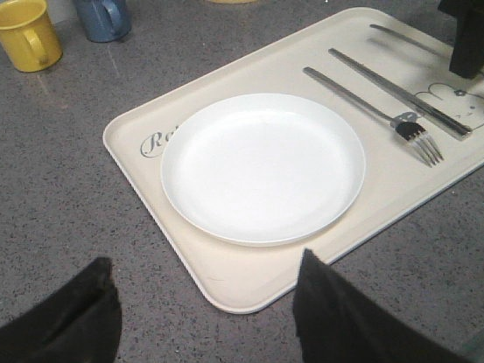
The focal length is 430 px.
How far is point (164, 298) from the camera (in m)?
0.34
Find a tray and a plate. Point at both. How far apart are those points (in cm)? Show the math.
Tray: pixel (240, 279), depth ~ 33.8 cm
Plate: pixel (263, 168), depth ~ 40.6 cm
Gap in the image plane ~ 9.5 cm
Depth gap = 40.6 - 33.8 = 6.8 cm
Total distance = sqrt(gap in the image plane**2 + depth gap**2) = sqrt(9.5**2 + 6.8**2) = 11.7 cm
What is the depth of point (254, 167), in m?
0.41
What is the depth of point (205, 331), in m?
0.32
